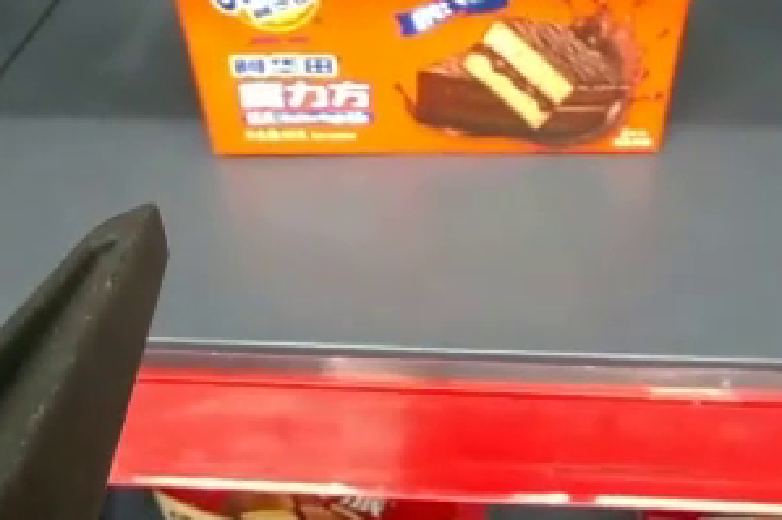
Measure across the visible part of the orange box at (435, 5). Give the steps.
Real size ≈ 16.6 cm
Edges: (180, 9), (687, 3)
Size in the image = sqrt((687 - 180)^2 + (9 - 3)^2) = 507 px
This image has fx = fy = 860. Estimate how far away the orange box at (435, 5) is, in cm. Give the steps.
Depth = focal length * real size / size in the image = 860 * 16.6 / 507 = 28.2 cm
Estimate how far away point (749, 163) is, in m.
0.315
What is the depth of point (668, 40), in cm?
28.5
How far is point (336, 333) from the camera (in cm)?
26.2
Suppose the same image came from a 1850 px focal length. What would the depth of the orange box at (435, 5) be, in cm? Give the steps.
Depth = focal length * real size / size in the image = 1850 * 16.6 / 507 = 60.6 cm
